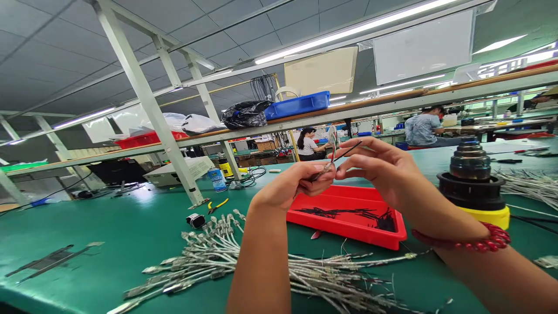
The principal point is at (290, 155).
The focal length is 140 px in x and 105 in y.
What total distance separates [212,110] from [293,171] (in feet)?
3.501

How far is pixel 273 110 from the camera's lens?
47.8 centimetres

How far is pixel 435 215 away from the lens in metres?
0.131

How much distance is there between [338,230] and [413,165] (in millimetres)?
285

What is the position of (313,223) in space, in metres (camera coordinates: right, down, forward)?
(0.060, 0.236, 0.355)

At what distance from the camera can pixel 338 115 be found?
470 mm

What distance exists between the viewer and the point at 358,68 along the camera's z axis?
2554 mm

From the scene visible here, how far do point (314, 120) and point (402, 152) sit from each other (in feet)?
1.210

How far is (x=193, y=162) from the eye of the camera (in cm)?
141.5

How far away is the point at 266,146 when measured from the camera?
3.828 m

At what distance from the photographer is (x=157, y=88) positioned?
8.766 ft

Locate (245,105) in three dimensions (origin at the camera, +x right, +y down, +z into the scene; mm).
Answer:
(-169, -249, 513)

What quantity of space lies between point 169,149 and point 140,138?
0.952ft

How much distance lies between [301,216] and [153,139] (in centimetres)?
90.4

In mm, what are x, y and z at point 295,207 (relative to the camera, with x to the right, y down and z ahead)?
(22, 259, 512)

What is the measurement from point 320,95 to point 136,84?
0.744 m

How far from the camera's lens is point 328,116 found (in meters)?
0.475

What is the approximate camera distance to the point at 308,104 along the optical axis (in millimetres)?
452
